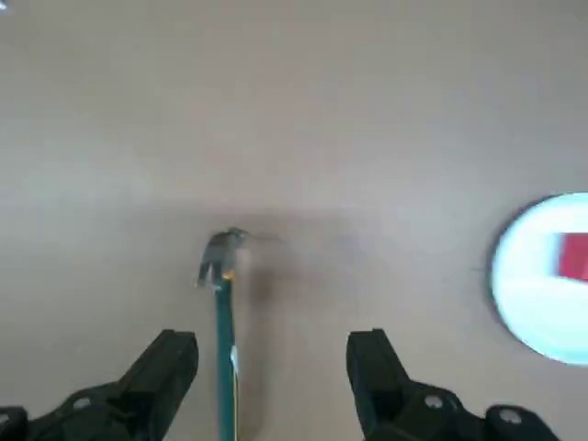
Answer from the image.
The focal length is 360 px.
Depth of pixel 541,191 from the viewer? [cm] around 39.9 cm
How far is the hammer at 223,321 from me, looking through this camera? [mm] around 423 mm
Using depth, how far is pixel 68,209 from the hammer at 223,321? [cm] around 24.3 cm
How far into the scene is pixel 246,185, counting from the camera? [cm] around 42.7 cm
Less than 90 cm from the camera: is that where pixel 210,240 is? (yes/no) yes
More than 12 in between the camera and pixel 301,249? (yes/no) yes
